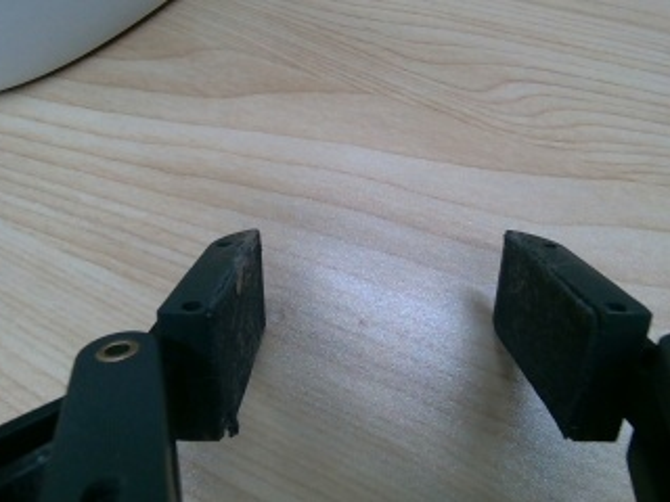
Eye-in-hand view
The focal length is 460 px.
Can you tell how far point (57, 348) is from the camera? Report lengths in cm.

Somewhere near 10.7 cm.

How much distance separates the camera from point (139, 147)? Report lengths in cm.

Approximately 13.7 cm.

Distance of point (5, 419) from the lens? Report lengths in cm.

Approximately 9.9 cm.

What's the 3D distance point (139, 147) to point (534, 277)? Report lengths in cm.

That's roughly 11.6 cm.

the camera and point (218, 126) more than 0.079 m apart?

Yes.

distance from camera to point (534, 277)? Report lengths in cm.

Its depth is about 7.9 cm.

